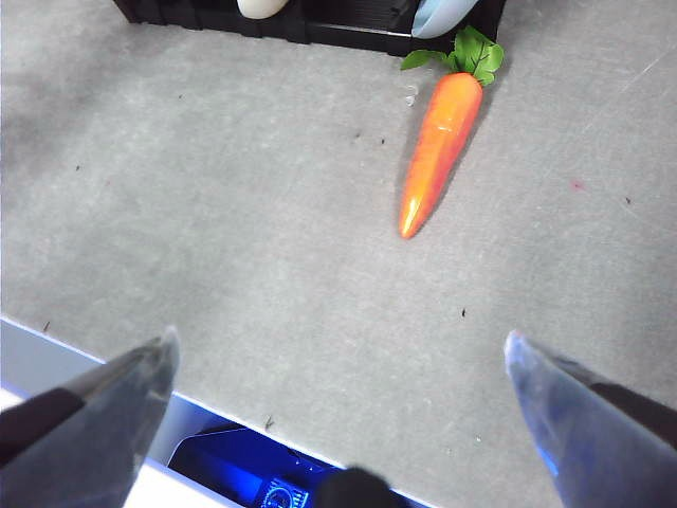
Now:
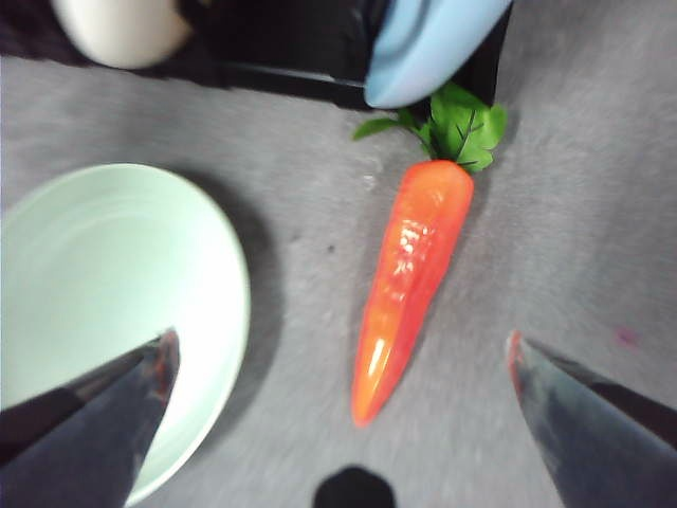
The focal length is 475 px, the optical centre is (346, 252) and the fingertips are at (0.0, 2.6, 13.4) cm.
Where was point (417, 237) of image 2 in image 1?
[444, 122]
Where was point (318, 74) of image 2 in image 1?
[376, 30]
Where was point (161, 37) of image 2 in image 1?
out of view
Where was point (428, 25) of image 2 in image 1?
out of view
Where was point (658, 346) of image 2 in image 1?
[597, 189]
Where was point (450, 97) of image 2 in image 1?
[467, 34]
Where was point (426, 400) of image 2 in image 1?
[447, 226]
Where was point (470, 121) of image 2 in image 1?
[480, 53]
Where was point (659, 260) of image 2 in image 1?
[599, 142]
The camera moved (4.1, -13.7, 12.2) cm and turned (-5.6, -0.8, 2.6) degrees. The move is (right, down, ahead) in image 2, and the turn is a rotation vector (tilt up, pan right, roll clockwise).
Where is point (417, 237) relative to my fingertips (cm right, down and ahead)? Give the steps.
In image 1: (444, 122)
Lens distortion: small
Without the rotation = (444, 122) rotated by (5.6, 0.8, -2.6) degrees = (447, 65)
Shift in y = 65 - 237 = -172 px
Pixels from centre = 65 - 252 = -187 px
Depth = (focal length * move down - pixels from centre * move ahead) / shift = (475 * (-13.7) - (-187) * 12.2) / (-172) = (-6507.5 - (-2281.4)) / (-172) = -4226.1 / (-172) = 24.6 cm
Right of the camera = (x - centre x) * depth / focal length = (417 - 346) * 24.6 / 475 = 3.7 cm
Down from the camera = (y - centre y) * depth / focal length = (237 - 252) * 24.6 / 475 = -0.8 cm
From the fingertips = (right, down, depth) - fingertips = (3.7, -0.8, 24.6) - (0.0, 2.6, 13.4) = (3.7, -3.4, 11.2) cm
If I closed now, would that point be between the fingertips? no
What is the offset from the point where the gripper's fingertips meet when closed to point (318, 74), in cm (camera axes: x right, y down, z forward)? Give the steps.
In image 1: (376, 30)
Lens distortion: small
Without the rotation = (376, 30) rotated by (5.6, 0.8, -2.6) degrees = (373, -31)
Shift in y = -31 - 74 = -105 px
Pixels from centre = -31 - 252 = -283 px
Depth = (focal length * move down - pixels from centre * move ahead) / shift = (475 * (-13.7) - (-283) * 12.2) / (-105) = (-6507.5 - (-3452.6)) / (-105) = -3054.9 / (-105) = 29.1 cm
Right of the camera = (x - centre x) * depth / focal length = (318 - 346) * 29.1 / 475 = -1.7 cm
Down from the camera = (y - centre y) * depth / focal length = (74 - 252) * 29.1 / 475 = -10.9 cm
From the fingertips = (right, down, depth) - fingertips = (-1.7, -10.9, 29.1) - (0.0, 2.6, 13.4) = (-1.7, -13.5, 15.7) cm
If I closed now, would that point be between the fingertips? no
